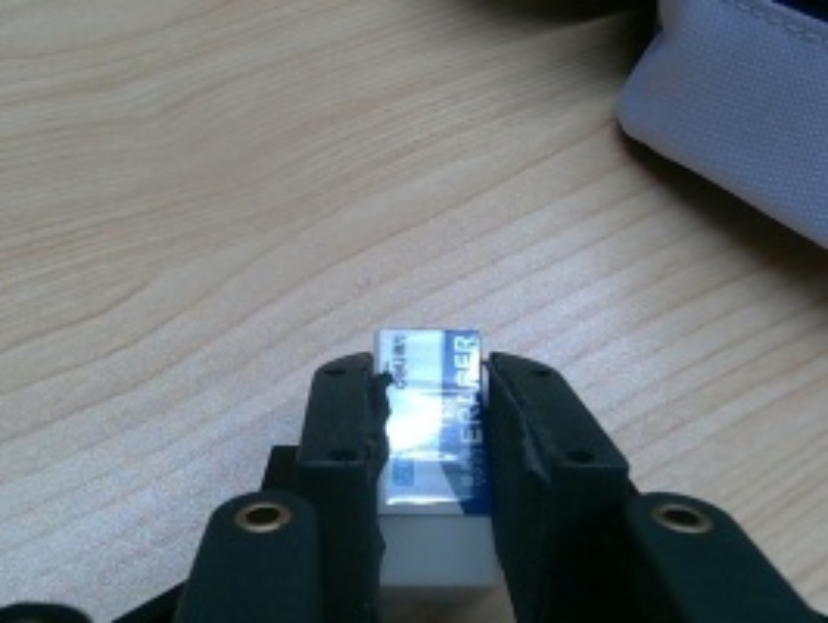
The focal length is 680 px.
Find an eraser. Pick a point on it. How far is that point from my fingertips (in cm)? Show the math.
Where the fingertips would meet: at (422, 419), depth ≈ 11.4 cm
Eraser: at (434, 490), depth ≈ 9.4 cm
Forward = object depth - fingertip depth = 9.4 - 11.4 = -2.0 cm
Right of the fingertips ≈ 0.0 cm
Down from the fingertips ≈ 0.9 cm
Distance = √(forward² + right² + down²) = √((-2.0)² + 0.0² + 0.9²) = 2.2 cm
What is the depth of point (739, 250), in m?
0.14
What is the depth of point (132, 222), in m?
0.14
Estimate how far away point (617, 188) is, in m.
0.15
